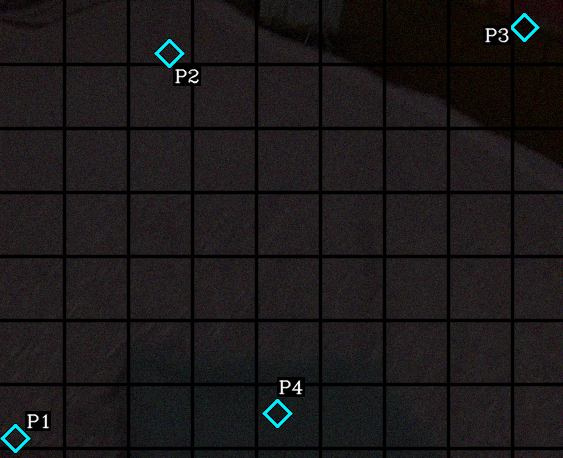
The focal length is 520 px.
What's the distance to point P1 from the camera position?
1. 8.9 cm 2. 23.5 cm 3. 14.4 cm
2
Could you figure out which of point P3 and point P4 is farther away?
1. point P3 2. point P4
1
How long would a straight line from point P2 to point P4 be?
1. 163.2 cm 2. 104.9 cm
2
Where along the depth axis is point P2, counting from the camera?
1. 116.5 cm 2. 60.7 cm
1
